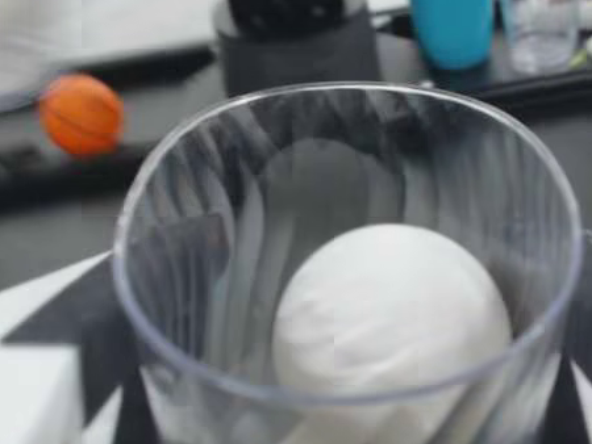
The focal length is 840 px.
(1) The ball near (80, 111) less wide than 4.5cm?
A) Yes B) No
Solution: B) No
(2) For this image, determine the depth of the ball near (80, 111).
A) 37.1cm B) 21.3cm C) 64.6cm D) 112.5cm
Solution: C) 64.6cm
